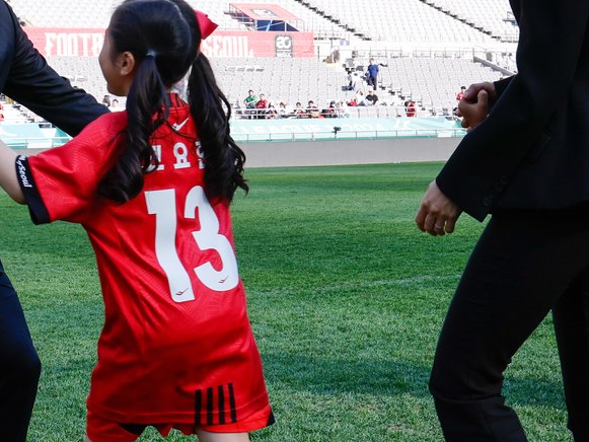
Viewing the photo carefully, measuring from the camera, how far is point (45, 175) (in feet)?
9.03

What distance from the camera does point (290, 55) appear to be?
126 feet

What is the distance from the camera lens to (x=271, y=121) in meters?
31.1

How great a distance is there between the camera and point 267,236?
11888 mm

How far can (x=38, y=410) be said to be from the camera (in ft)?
17.3

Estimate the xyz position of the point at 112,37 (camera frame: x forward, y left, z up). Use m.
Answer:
(2.82, 0.46, 0.47)

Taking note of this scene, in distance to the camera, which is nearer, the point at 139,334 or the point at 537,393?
the point at 139,334

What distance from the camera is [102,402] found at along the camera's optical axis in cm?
288

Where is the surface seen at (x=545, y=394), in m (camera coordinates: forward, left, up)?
(5.35, -1.16, -0.80)

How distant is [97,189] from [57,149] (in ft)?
0.47

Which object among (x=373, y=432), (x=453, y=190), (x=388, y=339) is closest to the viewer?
(x=453, y=190)

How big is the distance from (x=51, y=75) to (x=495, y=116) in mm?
1835

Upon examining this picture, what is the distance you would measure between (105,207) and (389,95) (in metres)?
34.3

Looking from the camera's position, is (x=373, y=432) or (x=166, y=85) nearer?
(x=166, y=85)

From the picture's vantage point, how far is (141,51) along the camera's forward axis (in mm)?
2834

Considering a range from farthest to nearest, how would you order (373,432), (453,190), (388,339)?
(388,339)
(373,432)
(453,190)

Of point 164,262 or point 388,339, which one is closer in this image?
point 164,262

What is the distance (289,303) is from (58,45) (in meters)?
28.2

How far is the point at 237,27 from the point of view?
39607 mm

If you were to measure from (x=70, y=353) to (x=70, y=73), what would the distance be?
95.9 feet

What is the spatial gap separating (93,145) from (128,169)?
120 millimetres

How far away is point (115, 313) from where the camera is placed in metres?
2.86

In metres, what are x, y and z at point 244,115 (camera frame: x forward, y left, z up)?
(32.07, 1.43, 3.04)
